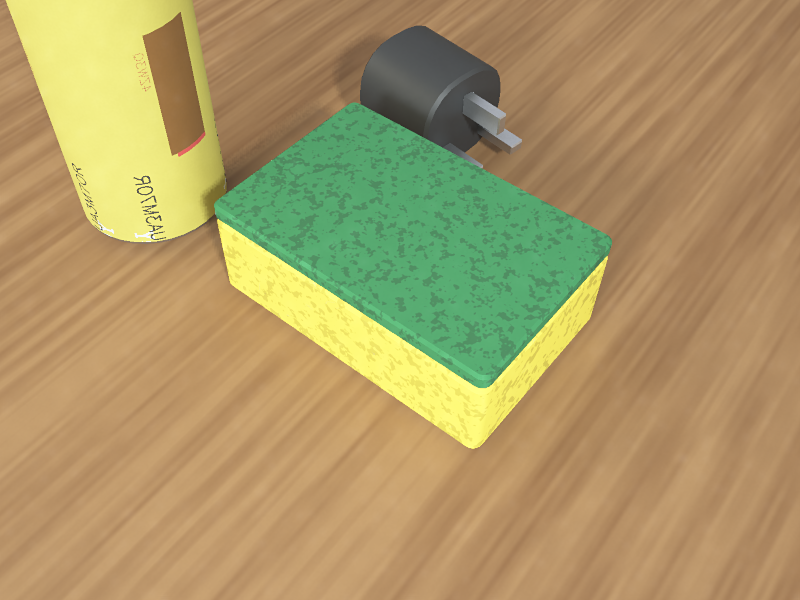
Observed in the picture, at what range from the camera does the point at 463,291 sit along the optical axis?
0.251m

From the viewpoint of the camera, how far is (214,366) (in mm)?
281

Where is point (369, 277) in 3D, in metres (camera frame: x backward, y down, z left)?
(-0.254, -0.007, 0.009)

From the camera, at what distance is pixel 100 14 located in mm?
240

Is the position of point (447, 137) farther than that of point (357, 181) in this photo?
Yes

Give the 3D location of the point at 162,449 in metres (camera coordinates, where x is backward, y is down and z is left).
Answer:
(-0.261, 0.045, 0.072)

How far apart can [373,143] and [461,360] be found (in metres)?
0.093

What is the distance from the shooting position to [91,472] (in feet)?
0.840

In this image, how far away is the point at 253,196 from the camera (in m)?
0.275

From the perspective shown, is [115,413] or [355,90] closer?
[115,413]

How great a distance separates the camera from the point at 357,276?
0.835ft

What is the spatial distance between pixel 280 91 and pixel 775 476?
24.5 centimetres

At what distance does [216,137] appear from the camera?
307mm

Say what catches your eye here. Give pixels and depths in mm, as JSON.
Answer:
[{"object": "sponge", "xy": [413, 267], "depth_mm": 257}]

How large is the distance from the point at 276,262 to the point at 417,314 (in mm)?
51

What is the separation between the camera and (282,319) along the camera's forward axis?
29.1 cm

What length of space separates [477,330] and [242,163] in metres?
0.146

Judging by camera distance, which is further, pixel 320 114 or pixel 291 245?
pixel 320 114
